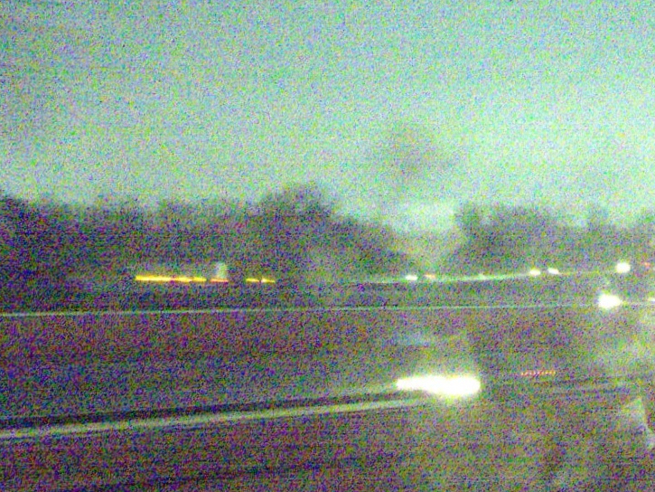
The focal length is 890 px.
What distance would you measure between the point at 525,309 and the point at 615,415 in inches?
472

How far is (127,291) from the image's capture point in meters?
3.62

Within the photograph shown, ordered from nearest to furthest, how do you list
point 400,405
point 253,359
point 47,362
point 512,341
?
point 47,362
point 253,359
point 512,341
point 400,405

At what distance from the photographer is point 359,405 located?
2101 centimetres

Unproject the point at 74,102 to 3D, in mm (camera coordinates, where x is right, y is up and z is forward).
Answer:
(-2384, 1345, 9364)

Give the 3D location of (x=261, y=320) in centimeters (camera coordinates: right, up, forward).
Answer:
(-26, -30, 387)

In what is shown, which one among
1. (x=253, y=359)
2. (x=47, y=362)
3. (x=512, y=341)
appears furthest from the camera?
(x=512, y=341)

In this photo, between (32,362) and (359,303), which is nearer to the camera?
(32,362)

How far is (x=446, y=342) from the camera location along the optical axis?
409 cm

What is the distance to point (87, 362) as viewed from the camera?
360 cm

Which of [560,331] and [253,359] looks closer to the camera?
[253,359]

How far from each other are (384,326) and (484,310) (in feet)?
1.68

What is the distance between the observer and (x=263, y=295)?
3.89 m

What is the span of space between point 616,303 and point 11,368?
107 inches

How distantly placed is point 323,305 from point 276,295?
26 cm

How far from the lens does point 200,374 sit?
3787mm

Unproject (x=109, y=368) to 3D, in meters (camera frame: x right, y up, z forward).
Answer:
(-0.79, -0.45, 3.61)

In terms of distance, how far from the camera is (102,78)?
30.5ft

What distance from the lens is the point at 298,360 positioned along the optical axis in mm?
3789

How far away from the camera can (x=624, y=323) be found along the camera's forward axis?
14.6 feet

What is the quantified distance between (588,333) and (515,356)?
444 millimetres

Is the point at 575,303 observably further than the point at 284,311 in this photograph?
Yes

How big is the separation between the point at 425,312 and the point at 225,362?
35.4 inches
